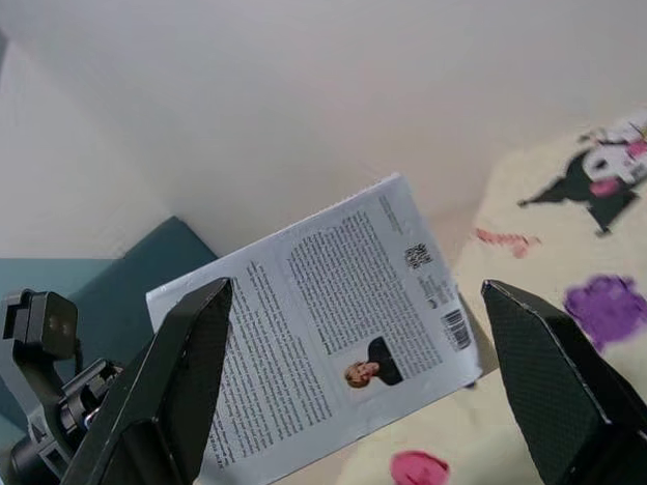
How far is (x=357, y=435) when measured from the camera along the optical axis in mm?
249

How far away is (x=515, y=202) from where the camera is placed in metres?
0.802

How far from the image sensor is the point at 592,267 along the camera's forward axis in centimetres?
56.1

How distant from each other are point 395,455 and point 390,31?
0.756 meters

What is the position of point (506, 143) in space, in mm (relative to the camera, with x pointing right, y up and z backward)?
(378, 205, -868)

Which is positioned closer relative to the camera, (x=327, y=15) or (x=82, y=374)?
(x=82, y=374)

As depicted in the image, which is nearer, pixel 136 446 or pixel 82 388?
pixel 136 446

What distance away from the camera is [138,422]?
6.5 cm

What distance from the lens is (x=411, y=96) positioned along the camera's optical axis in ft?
2.933

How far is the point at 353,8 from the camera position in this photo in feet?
2.750

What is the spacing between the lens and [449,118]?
2.910 feet

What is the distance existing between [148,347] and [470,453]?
0.500 m

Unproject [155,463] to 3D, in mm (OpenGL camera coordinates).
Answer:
(-28, -36, -69)

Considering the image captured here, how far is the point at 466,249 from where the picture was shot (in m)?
0.797

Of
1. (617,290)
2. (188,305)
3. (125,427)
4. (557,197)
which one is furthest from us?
(557,197)

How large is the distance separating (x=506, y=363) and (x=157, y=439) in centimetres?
7.8

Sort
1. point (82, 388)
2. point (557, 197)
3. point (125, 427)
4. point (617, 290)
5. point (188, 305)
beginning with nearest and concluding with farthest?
point (125, 427)
point (188, 305)
point (82, 388)
point (617, 290)
point (557, 197)

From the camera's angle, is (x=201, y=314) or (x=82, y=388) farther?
(x=82, y=388)

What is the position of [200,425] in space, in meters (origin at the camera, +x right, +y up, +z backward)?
(-0.024, -0.036, -0.083)

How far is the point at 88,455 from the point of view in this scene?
61 millimetres

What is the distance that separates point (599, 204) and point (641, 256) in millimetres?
150

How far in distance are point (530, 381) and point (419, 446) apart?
1.656 ft

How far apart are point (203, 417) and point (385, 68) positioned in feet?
2.975
